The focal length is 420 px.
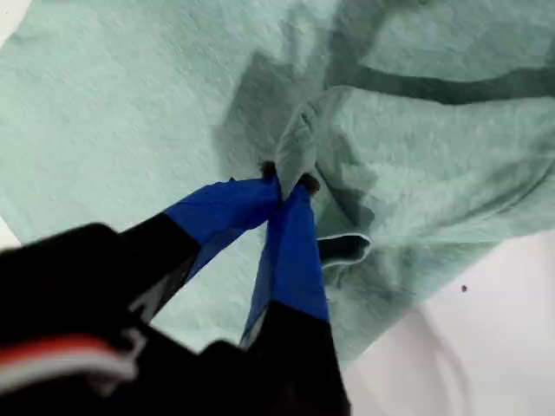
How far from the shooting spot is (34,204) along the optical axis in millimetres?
273

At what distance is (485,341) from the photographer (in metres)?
0.181

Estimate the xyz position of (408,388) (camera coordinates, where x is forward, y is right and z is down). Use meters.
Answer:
(0.204, 0.063, 0.086)

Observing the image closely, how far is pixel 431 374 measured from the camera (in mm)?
196

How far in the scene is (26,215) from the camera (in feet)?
0.918

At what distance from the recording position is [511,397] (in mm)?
185

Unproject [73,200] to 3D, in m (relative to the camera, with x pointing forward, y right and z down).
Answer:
(0.260, -0.123, -0.004)

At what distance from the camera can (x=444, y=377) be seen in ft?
0.635

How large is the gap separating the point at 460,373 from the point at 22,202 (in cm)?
27.1

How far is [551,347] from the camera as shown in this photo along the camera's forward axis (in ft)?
0.557

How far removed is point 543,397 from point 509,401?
0.044 feet

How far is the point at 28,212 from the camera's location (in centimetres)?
27.8

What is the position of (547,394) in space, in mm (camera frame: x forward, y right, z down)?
(177, 113, 78)

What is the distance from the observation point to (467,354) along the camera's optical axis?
18.5cm
